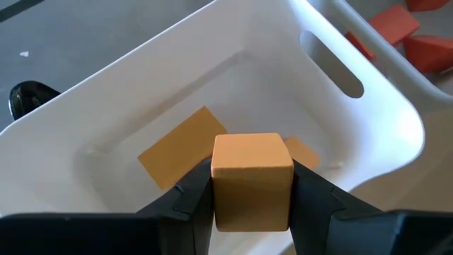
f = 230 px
[request] How wide must the gripper open to fit around the orange cube seen at column 252, row 176?
[reply] It measures about 0.029 m.
[request] Can you measure the orange cube seen at column 252, row 176 to the white bin seen at column 368, row 153?
[reply] 0.112 m or so.
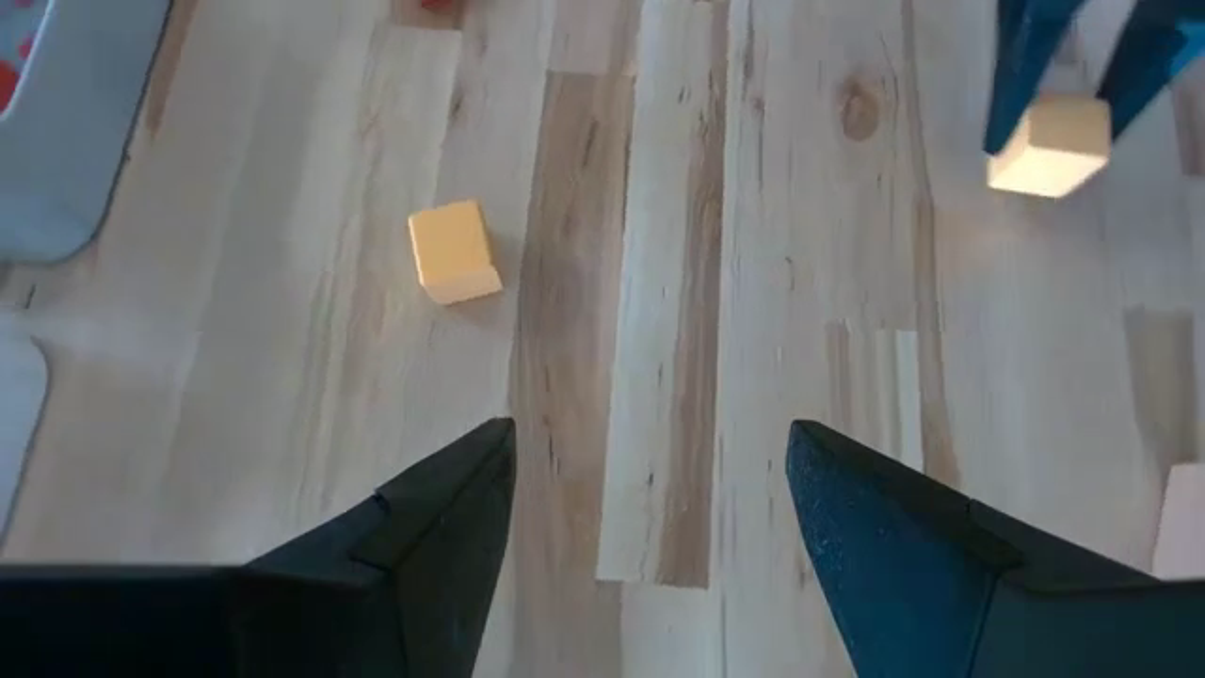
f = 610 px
[request] How wide must the gripper open to fit around the small orange wooden cube seen at column 456, row 253?
[reply] It measures about 0.030 m.
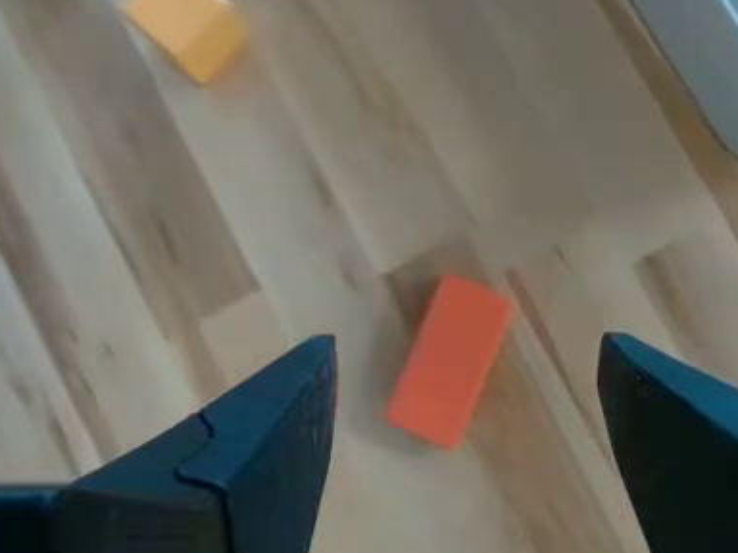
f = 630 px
[request] How wide must the gripper open to fit around the orange bar seen at column 448, row 361?
[reply] It measures about 0.031 m.
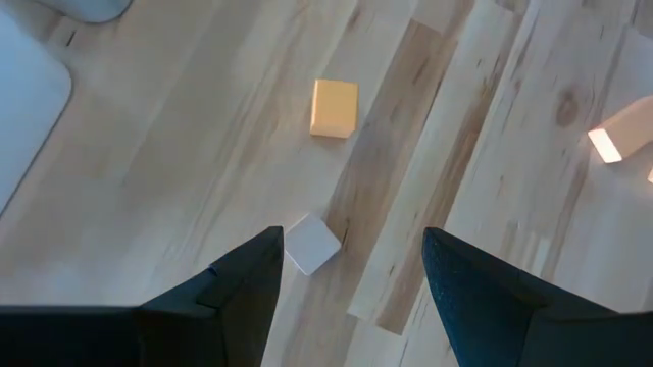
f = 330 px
[request] How wide must the gripper open to fit around the pale cube seen at column 310, row 245?
[reply] It measures about 0.029 m.
